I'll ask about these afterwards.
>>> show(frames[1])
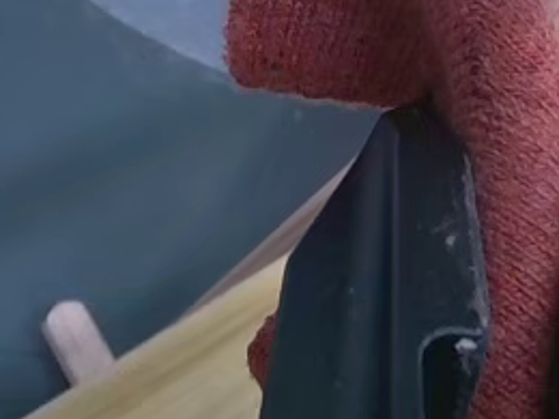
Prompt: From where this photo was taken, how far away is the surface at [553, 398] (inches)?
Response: around 2.7 inches

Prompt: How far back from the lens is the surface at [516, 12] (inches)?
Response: around 2.7 inches

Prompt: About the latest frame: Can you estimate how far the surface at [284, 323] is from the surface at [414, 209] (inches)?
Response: around 0.5 inches

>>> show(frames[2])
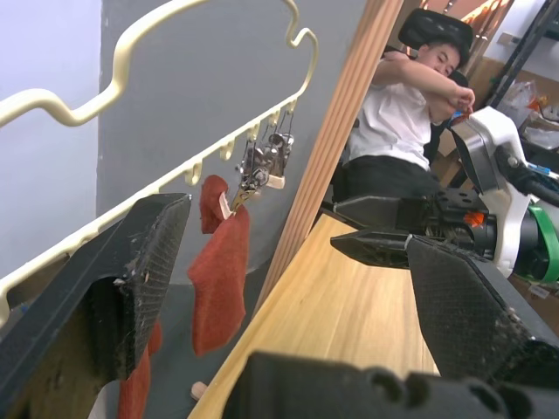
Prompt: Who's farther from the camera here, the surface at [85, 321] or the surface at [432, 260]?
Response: the surface at [432, 260]

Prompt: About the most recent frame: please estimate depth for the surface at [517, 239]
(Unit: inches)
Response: around 8.5 inches

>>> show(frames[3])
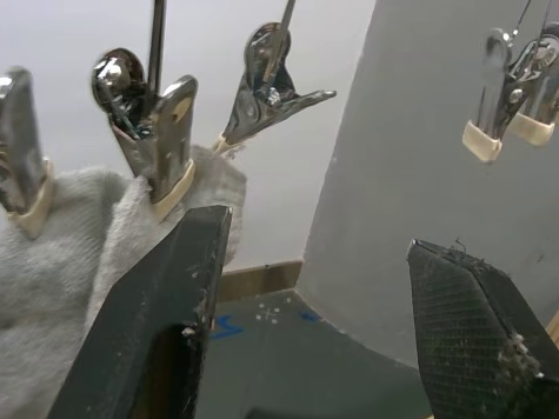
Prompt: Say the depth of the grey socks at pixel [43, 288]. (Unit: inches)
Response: around 5.1 inches

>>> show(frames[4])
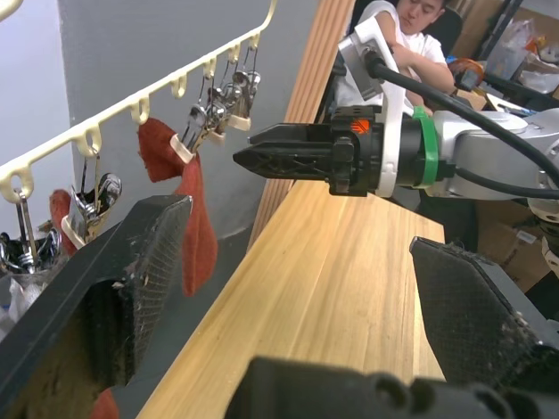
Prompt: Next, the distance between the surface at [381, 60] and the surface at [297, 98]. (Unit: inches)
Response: around 13.3 inches

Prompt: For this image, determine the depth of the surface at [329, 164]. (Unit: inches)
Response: around 9.8 inches

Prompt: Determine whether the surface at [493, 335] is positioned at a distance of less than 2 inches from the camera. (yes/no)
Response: no

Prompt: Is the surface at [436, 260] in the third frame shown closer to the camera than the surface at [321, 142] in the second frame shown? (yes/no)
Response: yes

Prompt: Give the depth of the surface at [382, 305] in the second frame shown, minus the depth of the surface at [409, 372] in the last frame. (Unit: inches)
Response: 6.0 inches

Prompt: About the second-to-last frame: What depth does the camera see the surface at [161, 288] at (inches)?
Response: around 2.8 inches

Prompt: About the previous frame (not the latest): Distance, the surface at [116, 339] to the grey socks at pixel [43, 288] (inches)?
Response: around 3.2 inches

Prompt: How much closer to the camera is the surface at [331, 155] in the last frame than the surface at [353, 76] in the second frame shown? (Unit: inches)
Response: 9.2 inches

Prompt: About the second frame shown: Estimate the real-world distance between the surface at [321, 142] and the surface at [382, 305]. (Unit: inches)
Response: around 10.5 inches

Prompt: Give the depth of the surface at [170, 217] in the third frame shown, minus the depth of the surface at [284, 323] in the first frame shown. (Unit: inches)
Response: 3.0 inches

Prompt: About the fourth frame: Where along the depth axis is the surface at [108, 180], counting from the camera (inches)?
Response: around 5.8 inches

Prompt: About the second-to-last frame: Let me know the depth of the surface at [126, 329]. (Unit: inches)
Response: around 2.5 inches

